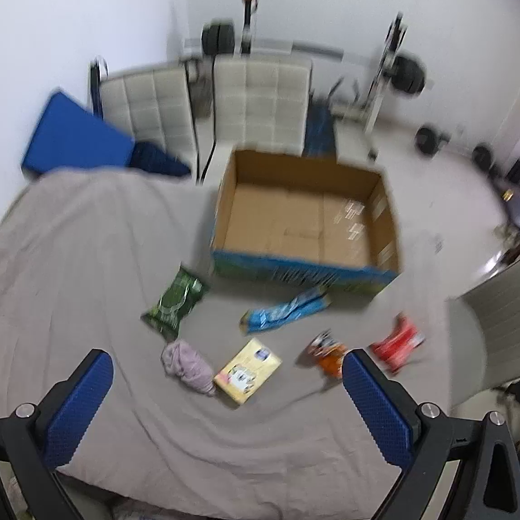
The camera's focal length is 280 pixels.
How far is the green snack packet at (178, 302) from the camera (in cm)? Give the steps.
Physical size ~ 13.1 cm
Edge pixels: (156, 330), (198, 277)
Size in the image = sqrt((198 - 156)**2 + (330 - 277)**2) = 68 px
Distance = focal length * physical size / size in the image = 280 * 13.1 / 68 = 53.9 cm
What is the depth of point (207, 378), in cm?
44.8
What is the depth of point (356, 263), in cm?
57.8
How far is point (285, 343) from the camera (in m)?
0.50
